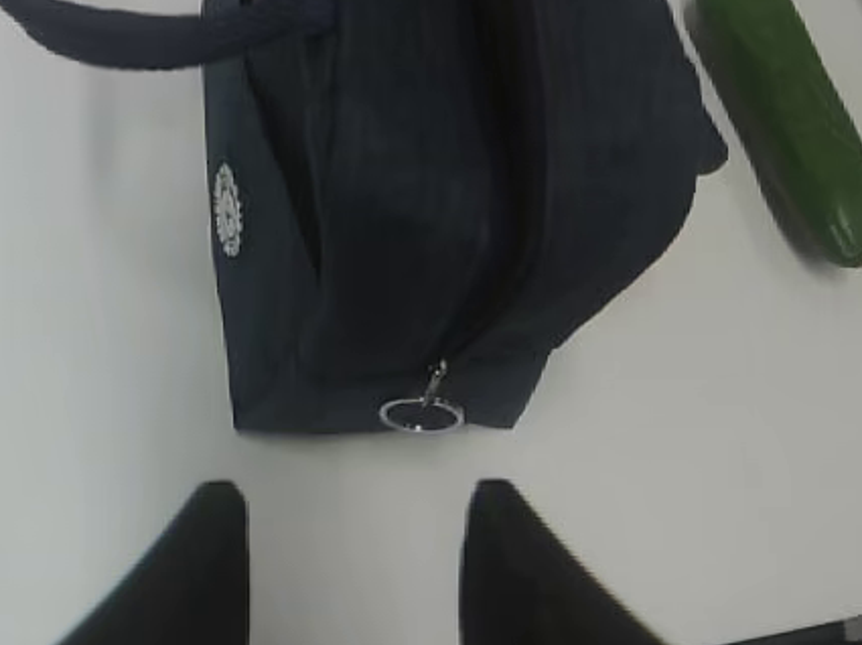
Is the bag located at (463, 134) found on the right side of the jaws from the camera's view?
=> Yep.
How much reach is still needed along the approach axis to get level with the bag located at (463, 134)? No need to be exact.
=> ~7 inches.
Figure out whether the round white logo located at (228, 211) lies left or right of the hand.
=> Left.
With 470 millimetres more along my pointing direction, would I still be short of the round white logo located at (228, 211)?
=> Nope.
